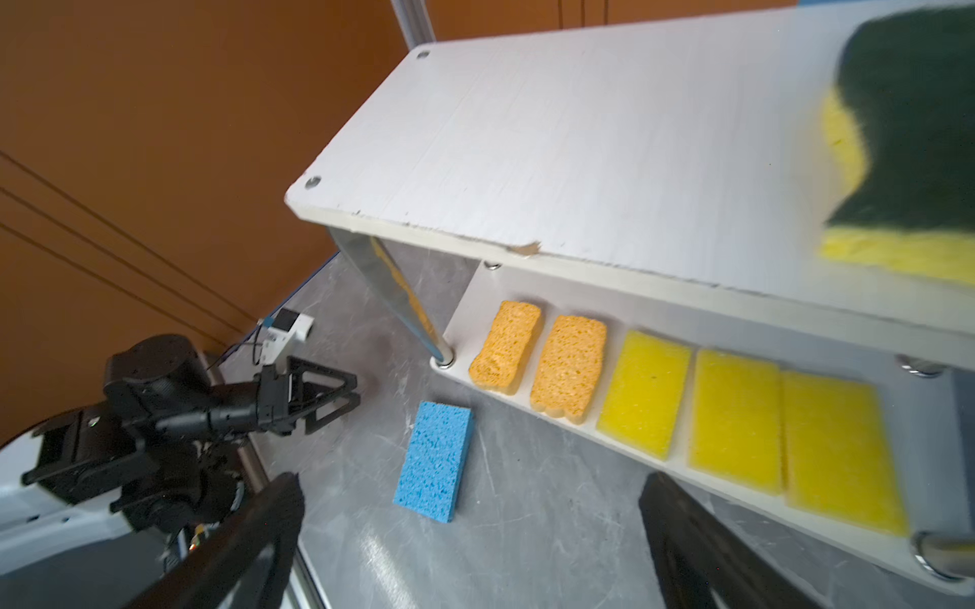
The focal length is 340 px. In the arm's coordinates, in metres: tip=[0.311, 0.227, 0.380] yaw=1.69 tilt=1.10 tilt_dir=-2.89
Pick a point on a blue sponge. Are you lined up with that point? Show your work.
Blue sponge: at (445, 424)
Going straight down, the gripper lands at: (558, 536)
Offset right in the picture ≈ -0.130 m
Offset up in the picture ≈ 0.119 m
Picture right, in the arm's axes = (cos(yaw), sin(yaw)) = (cos(1.69), sin(1.69)) = (-0.119, 0.993)
Picture up, in the arm's axes = (-sin(yaw), cos(yaw)) = (-0.993, -0.119)
Move = offset right · picture right + offset up · picture up = -0.130 · (-0.119, 0.993) + 0.119 · (-0.993, -0.119) = (-0.103, -0.143) m
Goal = tip + move = (0.311, 0.227) + (-0.103, -0.143) = (0.208, 0.084) m
Distance to move = √((-0.103)² + (-0.143)²) = 0.176 m
Lined up (within 0.02 m)? 0.176 ≥ 0.02, so no
